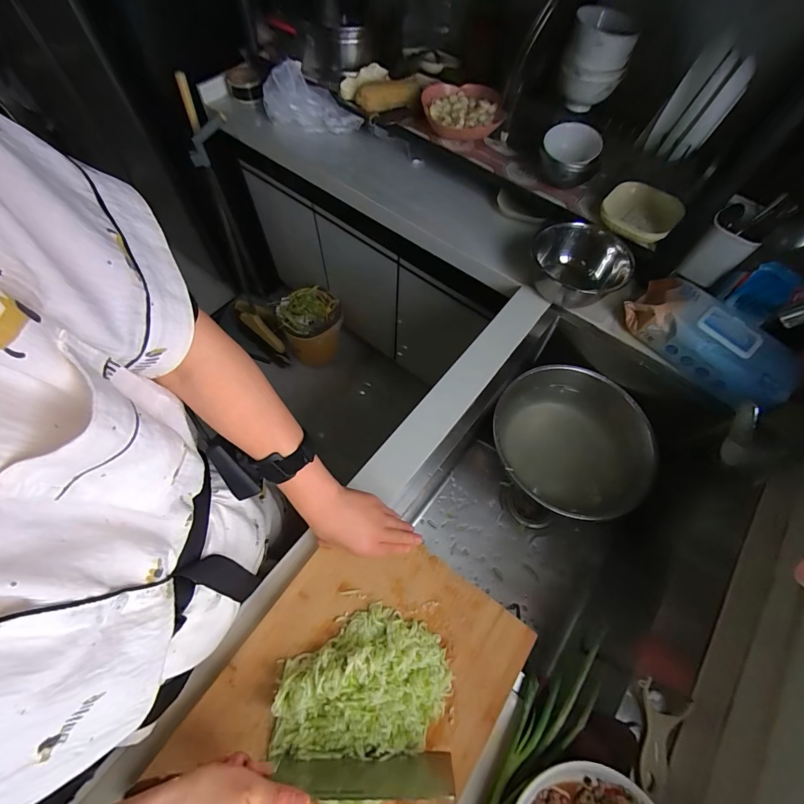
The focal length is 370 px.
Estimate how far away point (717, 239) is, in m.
0.640
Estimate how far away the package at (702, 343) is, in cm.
66.0
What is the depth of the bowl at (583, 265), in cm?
73.7
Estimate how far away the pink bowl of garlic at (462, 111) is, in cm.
84.3
